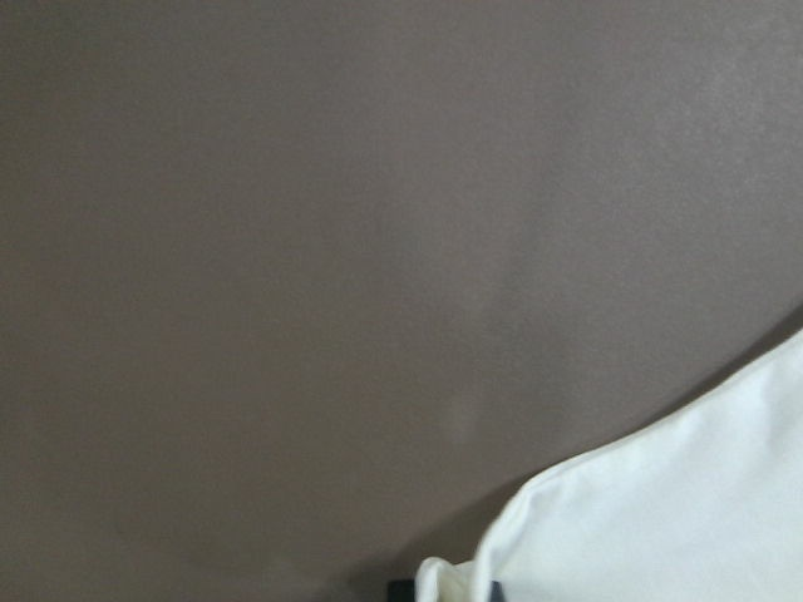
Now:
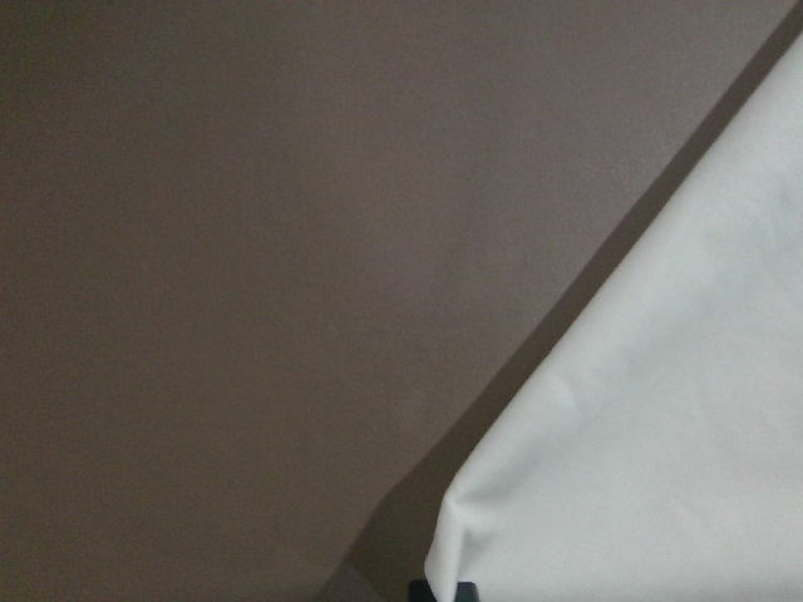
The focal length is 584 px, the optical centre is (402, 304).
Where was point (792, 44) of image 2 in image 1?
out of view
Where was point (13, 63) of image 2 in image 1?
out of view
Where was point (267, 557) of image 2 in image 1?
[117, 563]
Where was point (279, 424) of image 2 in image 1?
[115, 425]
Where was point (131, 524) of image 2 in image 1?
out of view
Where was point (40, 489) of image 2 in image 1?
out of view
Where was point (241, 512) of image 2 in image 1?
[84, 518]
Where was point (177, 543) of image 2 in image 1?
[20, 552]
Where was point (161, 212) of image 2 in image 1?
out of view
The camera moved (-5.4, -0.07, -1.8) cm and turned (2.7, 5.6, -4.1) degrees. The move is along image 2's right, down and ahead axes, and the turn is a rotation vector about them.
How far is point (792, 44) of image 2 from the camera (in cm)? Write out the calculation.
In image 1: out of view, so can't triangulate
Depth ≈ 19.0 cm
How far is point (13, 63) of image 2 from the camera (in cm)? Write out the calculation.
In image 1: out of view, so can't triangulate
Depth ≈ 13.6 cm
